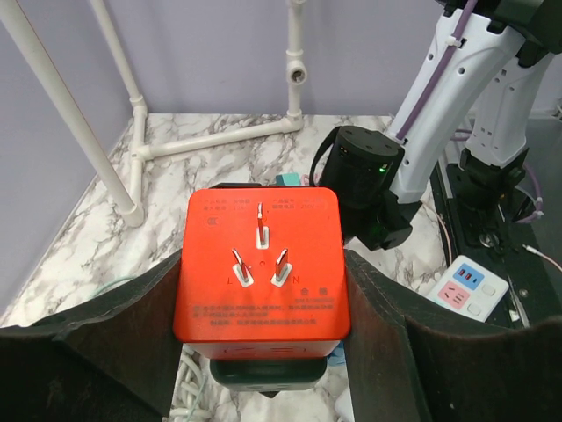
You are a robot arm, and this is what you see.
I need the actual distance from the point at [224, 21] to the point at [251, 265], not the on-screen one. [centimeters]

75.2 cm

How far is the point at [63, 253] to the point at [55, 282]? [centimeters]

6.1 cm

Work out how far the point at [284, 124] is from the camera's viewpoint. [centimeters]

78.8 cm

